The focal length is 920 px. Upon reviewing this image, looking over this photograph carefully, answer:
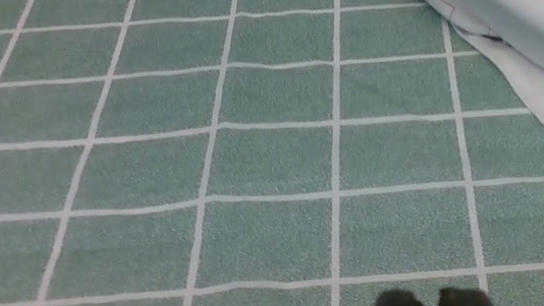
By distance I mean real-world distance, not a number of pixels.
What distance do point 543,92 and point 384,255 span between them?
9.6 cm

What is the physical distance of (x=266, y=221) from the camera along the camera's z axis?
315 millimetres

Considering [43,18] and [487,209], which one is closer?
[487,209]

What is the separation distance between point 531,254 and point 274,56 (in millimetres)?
143

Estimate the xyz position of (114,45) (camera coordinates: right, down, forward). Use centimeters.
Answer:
(-6.5, -4.5, 39.9)

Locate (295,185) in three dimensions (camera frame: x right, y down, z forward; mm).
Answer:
(8, 11, 326)

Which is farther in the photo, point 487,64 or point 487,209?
point 487,64

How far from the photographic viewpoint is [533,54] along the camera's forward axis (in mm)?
337

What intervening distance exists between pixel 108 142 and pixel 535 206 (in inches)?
6.23

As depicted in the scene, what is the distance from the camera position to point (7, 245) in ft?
1.058

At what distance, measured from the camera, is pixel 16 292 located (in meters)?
0.307

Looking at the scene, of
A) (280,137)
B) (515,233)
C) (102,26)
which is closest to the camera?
(515,233)

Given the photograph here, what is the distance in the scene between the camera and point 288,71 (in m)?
0.374

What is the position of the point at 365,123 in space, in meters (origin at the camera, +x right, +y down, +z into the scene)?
(0.035, -0.011, 0.345)

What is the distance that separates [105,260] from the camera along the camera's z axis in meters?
0.312

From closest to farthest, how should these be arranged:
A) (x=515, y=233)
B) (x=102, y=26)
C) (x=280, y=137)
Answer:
(x=515, y=233) → (x=280, y=137) → (x=102, y=26)

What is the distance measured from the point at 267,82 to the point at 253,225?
0.076 meters

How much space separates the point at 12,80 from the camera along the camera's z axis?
389 mm

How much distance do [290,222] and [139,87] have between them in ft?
0.325

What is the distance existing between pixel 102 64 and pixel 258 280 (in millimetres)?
137

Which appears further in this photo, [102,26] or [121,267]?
[102,26]

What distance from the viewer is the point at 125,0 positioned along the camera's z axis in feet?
1.389

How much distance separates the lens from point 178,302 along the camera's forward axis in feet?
0.970
